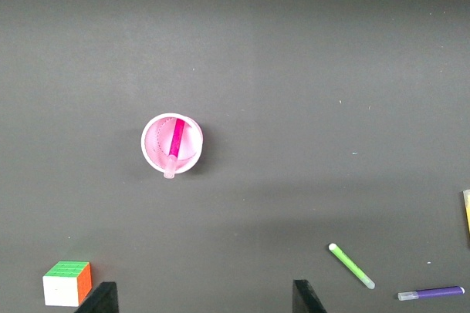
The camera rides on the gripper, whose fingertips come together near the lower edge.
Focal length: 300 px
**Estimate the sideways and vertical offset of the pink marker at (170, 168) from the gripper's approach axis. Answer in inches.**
In the end effector's frame, pointing the fingers straight at the pink marker at (170, 168) calls for a shift of 2.8 inches to the left and 2.6 inches up.

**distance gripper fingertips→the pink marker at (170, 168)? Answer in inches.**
The straight-line distance between the gripper tips and the pink marker at (170, 168) is 12.0 inches.

